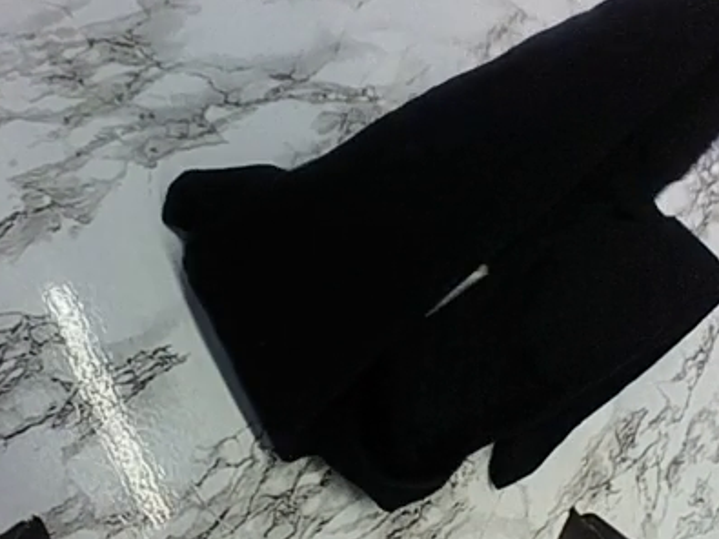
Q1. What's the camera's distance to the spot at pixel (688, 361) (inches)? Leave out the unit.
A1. 16.7

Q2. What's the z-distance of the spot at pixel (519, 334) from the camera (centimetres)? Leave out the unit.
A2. 33.6

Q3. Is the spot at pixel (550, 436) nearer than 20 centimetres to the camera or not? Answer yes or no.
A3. No

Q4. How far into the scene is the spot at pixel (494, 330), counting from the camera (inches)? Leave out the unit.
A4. 13.0

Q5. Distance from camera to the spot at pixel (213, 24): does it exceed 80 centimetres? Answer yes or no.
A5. No

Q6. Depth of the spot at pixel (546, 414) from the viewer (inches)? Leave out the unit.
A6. 13.1

